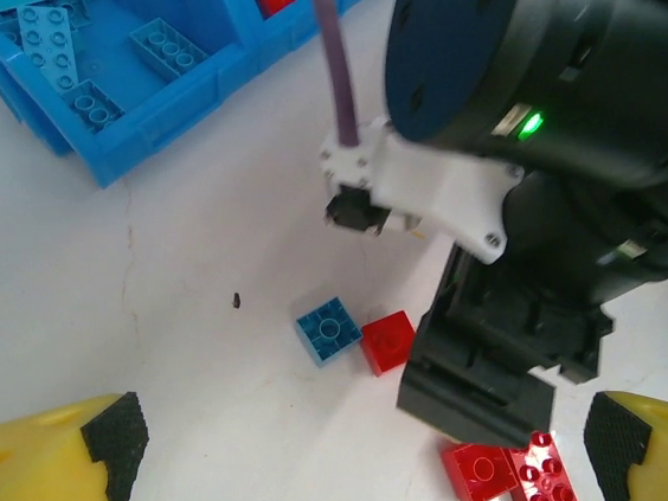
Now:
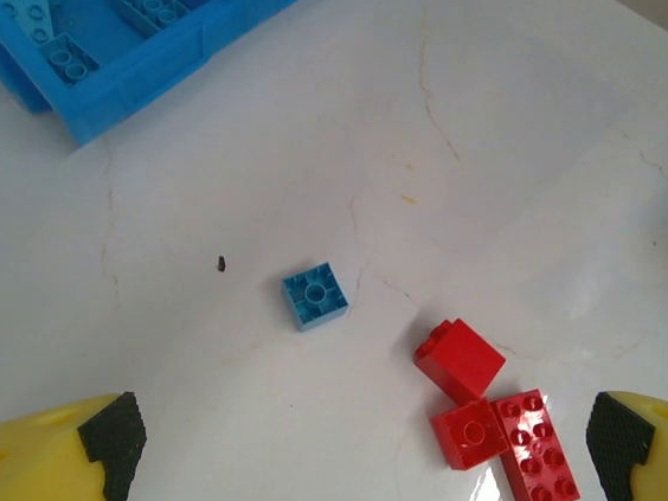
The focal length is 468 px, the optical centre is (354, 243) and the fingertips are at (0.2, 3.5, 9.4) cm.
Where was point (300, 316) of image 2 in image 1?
[318, 352]
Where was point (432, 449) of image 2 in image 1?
[443, 484]
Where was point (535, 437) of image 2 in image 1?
[544, 473]
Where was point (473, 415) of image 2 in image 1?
[482, 451]
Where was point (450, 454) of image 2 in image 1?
[460, 490]
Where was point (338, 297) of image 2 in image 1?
[351, 330]
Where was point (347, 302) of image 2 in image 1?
[360, 334]
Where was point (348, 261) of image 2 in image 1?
[361, 295]
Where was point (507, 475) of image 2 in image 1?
out of view
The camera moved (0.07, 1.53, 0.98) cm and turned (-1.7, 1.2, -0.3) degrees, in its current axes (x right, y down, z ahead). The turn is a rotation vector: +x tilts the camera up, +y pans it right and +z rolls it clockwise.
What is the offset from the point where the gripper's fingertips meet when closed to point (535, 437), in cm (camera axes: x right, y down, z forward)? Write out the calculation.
Same point in image 1: (544, 473)
Lens distortion: small
With the camera's turn undone = (544, 473) rotated by (1.7, -1.2, 0.3) degrees = (529, 455)
Parallax in y = 455 - 437 = 18 px
Pixels from centre = 455 - 243 = 212 px
Depth = (focal length · move down - pixels from centre · move ahead) / parallax = (468 · 1.53 - 212 · 0.98) / 18 = (716.04 - 207.76) / 18 = 508.28 / 18 = 28.2 cm
Right of the camera ≈ 11.0 cm
Down from the camera ≈ 11.9 cm
Offset = (right, down, depth) - fingertips = (11.0, 11.9, 28.2) - (0.2, 3.5, 9.4) = (10.8, 8.4, 18.8) cm
If I closed now, would that point be between the fingertips? no
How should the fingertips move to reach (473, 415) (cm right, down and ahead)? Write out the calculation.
Same point in image 1: (482, 451)
Lens distortion: small
With the camera's turn undone = (482, 451) rotated by (1.7, -1.2, 0.3) degrees = (469, 434)
Parallax in y = 434 - 415 = 19 px
Pixels from centre = 434 - 243 = 191 px
Depth = (focal length · move down - pixels from centre · move ahead) / parallax = (468 · 1.53 - 191 · 0.98) / 19 = (716.04 - 187.18) / 19 = 528.86 / 19 = 27.8 cm
Right of the camera = (x - centre x) · depth / focal length = (473 - 354) · 27.8 / 468 = 7.1 cm
Down from the camera = (y - centre y) · depth / focal length = (415 - 243) · 27.8 / 468 = 10.2 cm
Offset = (right, down, depth) - fingertips = (7.1, 10.2, 27.8) - (0.2, 3.5, 9.4) = (6.9, 6.7, 18.4) cm
If I closed now, would that point be between the fingertips? no
